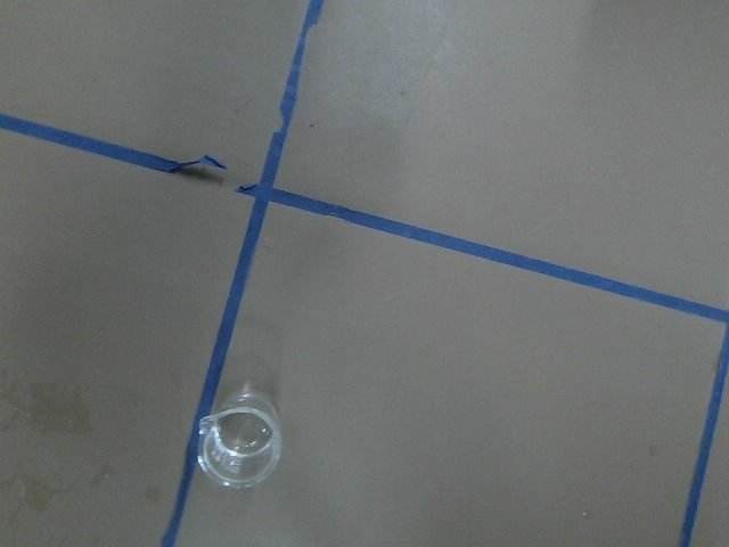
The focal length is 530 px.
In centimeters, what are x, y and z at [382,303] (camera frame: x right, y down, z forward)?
(1.2, 2.4, 39.8)

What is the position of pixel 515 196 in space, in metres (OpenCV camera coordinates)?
(0.118, -0.059, 0.414)

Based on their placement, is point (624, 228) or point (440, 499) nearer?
point (440, 499)

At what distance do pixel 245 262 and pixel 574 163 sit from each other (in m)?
0.27

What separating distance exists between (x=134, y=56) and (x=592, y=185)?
36.0 cm

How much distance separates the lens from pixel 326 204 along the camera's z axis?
39.3cm

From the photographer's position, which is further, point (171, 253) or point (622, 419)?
point (622, 419)

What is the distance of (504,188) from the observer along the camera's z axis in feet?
1.35

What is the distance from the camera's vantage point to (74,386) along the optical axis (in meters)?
0.36

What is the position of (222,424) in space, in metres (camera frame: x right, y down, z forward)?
(-0.103, 0.110, 0.378)

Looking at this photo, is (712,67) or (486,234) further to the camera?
(712,67)

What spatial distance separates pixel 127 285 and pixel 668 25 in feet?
1.56

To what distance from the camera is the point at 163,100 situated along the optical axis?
0.38 m

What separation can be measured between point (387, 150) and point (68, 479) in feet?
1.07

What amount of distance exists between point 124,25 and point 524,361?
387mm

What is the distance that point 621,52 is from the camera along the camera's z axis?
42.9 centimetres

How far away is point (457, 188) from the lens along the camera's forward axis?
408 millimetres

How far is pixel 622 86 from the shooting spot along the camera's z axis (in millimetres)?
429

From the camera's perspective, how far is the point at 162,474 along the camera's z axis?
372mm

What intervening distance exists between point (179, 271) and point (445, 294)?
0.20m

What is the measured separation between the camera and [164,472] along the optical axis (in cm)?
37.2
